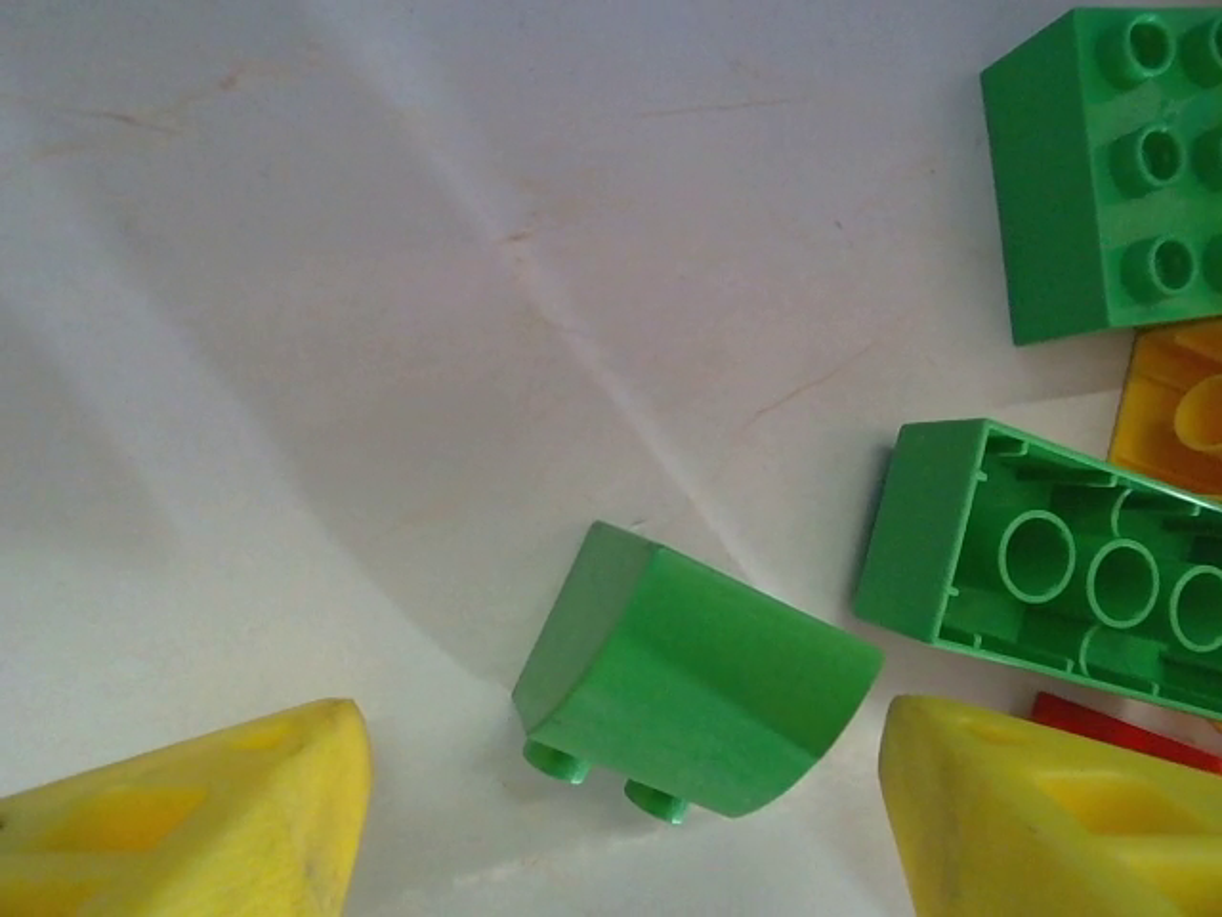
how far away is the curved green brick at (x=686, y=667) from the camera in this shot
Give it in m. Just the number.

0.085

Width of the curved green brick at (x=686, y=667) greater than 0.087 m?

No

